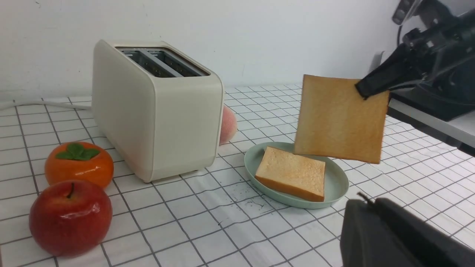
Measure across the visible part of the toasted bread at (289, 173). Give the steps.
True size ≈ 11.0 cm
Endpoints: (259, 165), (323, 183)
Size in the image = √((323 − 259)² + (183 − 165)²) = 66 px
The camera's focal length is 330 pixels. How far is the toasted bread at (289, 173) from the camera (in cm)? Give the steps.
Distance from the camera = focal length × true size / size in the image = 330 × 11.0 / 66 = 55.0 cm
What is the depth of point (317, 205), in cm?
51.6
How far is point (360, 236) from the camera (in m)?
0.10
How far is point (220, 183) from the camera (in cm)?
54.6
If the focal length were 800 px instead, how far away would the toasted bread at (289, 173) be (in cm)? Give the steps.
Distance from the camera = focal length × true size / size in the image = 800 × 11.0 / 66 = 133.3 cm
